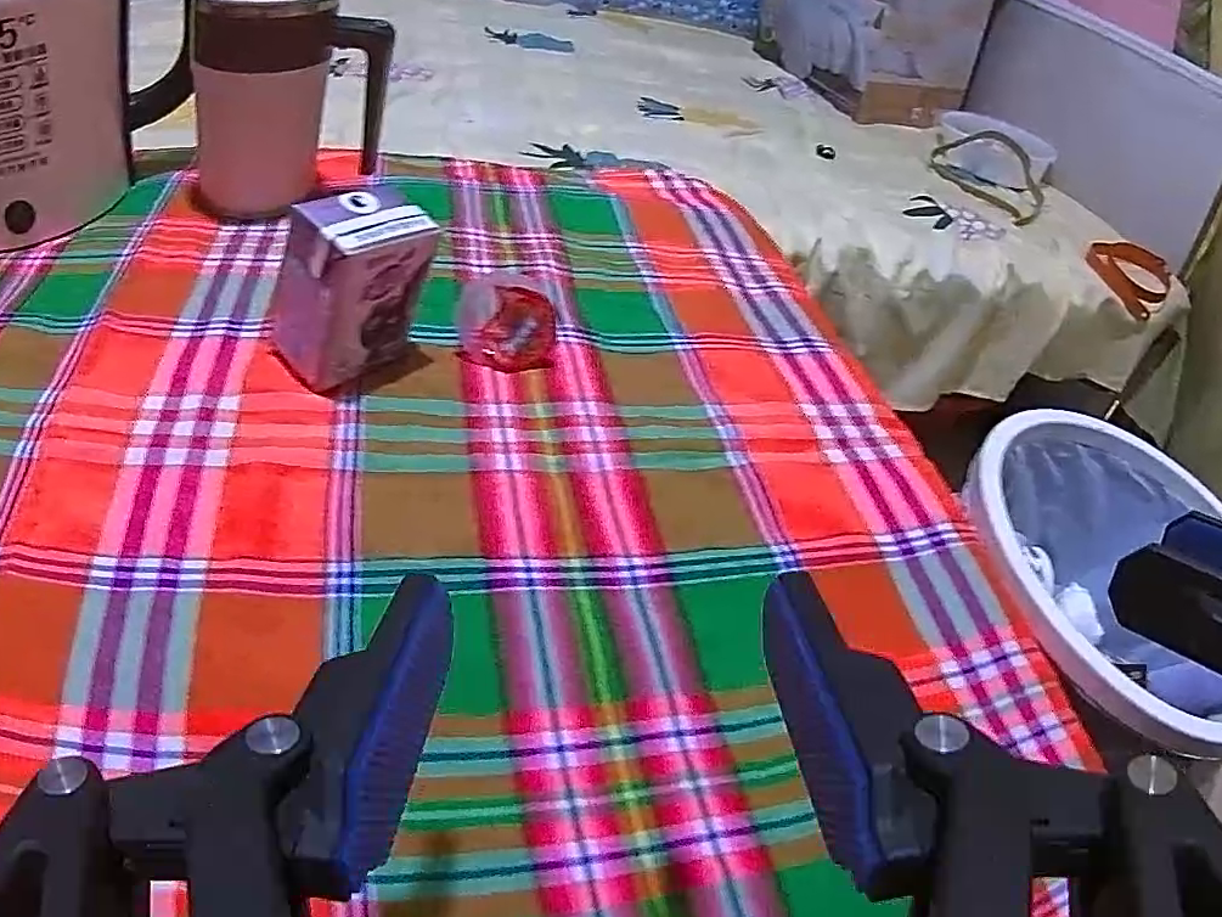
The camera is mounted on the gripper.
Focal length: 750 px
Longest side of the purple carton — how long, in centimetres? approximately 8.7 cm
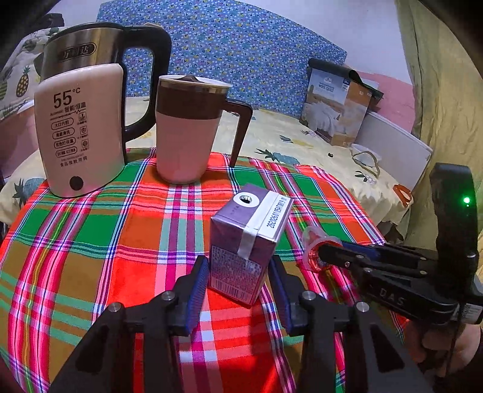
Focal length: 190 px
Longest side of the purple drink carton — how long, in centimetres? approximately 8.3 cm
